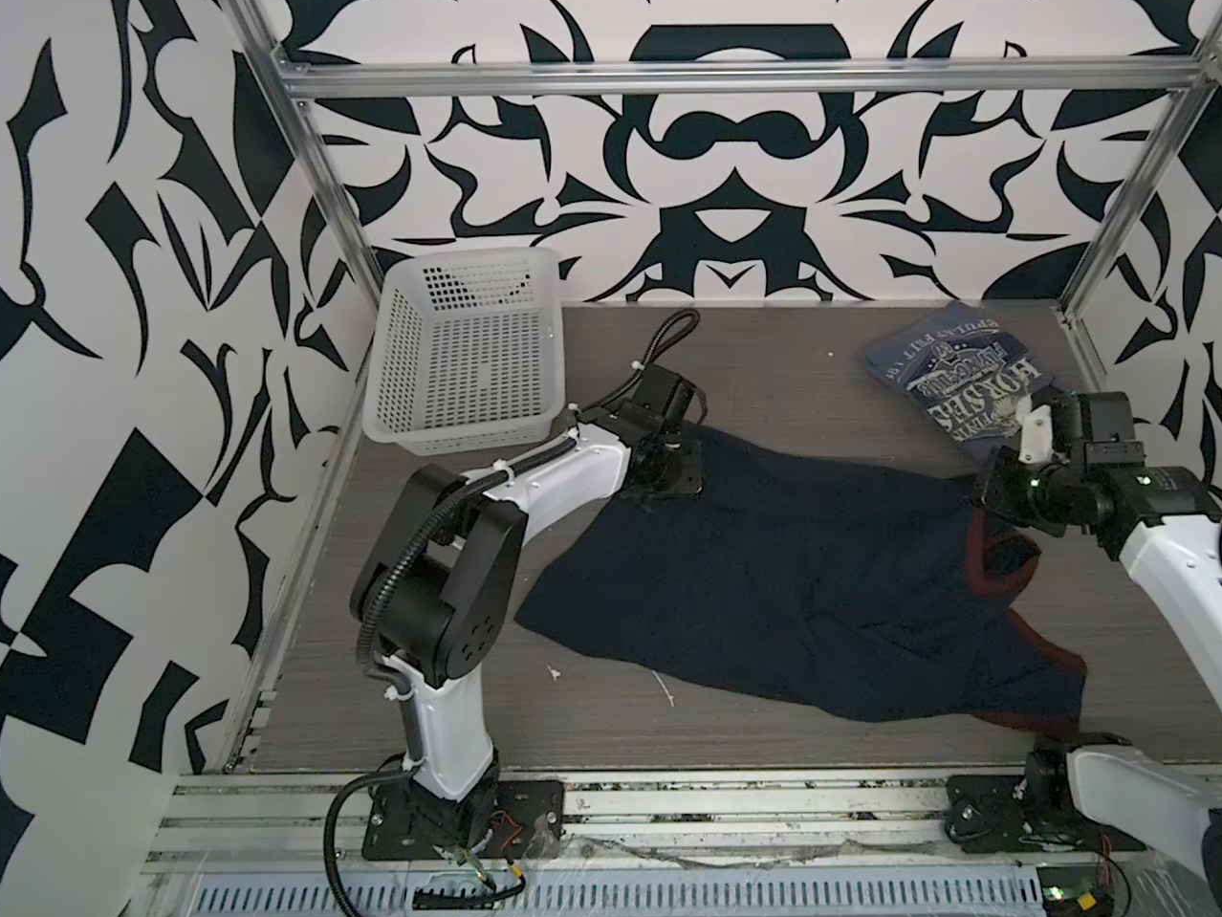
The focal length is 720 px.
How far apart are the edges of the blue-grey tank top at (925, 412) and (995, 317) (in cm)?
22.2
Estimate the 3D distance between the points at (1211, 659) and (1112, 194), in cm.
84.8
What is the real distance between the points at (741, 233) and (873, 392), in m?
0.33
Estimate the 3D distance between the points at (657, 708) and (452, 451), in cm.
44.2
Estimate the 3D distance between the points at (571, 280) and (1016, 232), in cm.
74.8
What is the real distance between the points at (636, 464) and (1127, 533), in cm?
41.9
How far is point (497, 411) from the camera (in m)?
1.09
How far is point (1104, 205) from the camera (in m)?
1.13
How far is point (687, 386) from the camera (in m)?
0.80
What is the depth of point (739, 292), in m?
1.25
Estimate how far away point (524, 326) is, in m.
1.19
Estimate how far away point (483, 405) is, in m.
1.09
